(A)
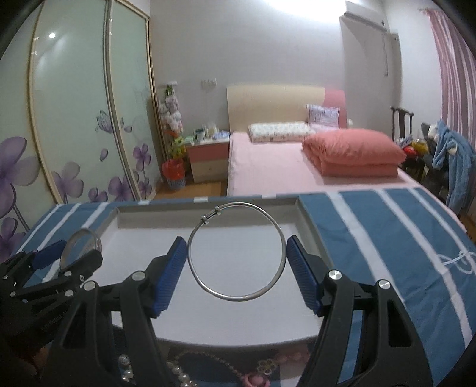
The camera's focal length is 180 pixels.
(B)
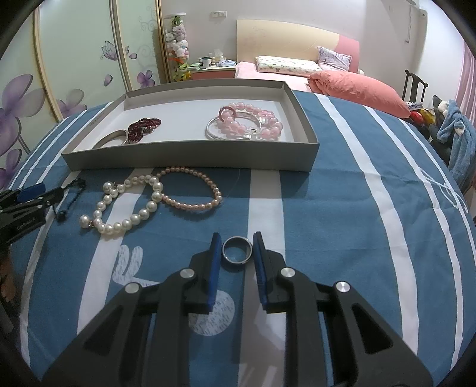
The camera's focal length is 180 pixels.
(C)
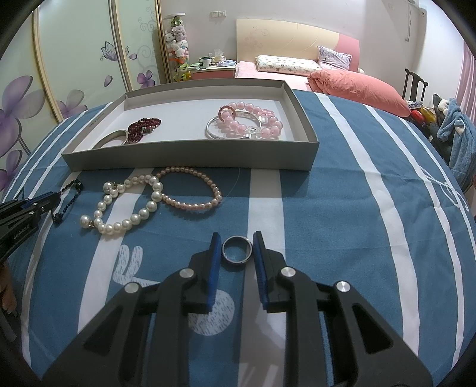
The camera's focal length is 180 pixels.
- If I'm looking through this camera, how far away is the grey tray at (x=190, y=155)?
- About 0.17 metres.
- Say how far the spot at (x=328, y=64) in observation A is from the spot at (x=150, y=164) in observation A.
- About 2.49 metres.
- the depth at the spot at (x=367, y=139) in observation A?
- About 0.95 metres.
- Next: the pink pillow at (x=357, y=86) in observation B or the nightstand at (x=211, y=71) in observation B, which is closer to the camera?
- The pink pillow.
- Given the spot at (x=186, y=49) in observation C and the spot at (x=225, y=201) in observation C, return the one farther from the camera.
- The spot at (x=186, y=49) in observation C.
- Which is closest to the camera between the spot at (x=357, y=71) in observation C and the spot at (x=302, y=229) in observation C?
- The spot at (x=302, y=229) in observation C.
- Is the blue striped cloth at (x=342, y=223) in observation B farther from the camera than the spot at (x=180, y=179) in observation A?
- No.
